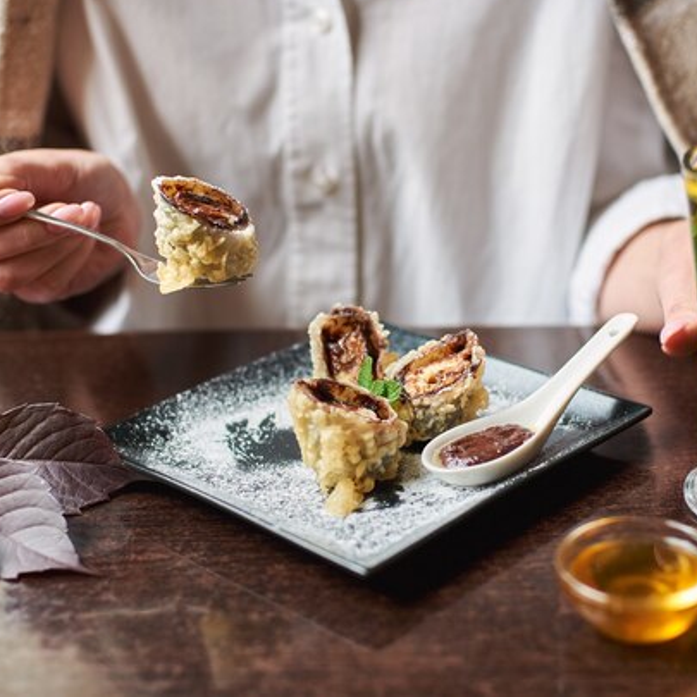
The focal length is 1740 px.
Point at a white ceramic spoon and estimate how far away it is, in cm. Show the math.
Location: (529, 412)
Opposite edges: (444, 481), (635, 322)
Size in the image = √((635 - 444)² + (481 - 322)²) = 249 px
Actual size ≈ 10.0 cm
Distance from the camera = focal length × actual size / size in the image = 1740 × 10.0 / 249 = 69.9 cm
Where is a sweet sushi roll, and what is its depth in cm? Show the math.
Location: (345, 439)
Opposite edges: (317, 379), (369, 491)
Size in the image = √((369 - 317)² + (491 - 379)²) = 123 px
Actual size ≈ 4.6 cm
Distance from the camera = focal length × actual size / size in the image = 1740 × 4.6 / 123 = 65.1 cm
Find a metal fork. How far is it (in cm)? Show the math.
Location: (128, 252)
Opposite edges: (26, 212), (243, 281)
Size in the image = √((243 - 26)² + (281 - 212)²) = 228 px
Actual size ≈ 9.8 cm
Distance from the camera = focal length × actual size / size in the image = 1740 × 9.8 / 228 = 74.8 cm
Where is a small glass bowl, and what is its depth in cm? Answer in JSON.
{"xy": [639, 575], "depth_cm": 59.0}
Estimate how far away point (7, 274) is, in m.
0.788
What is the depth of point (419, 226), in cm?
96.7
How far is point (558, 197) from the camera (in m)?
0.972
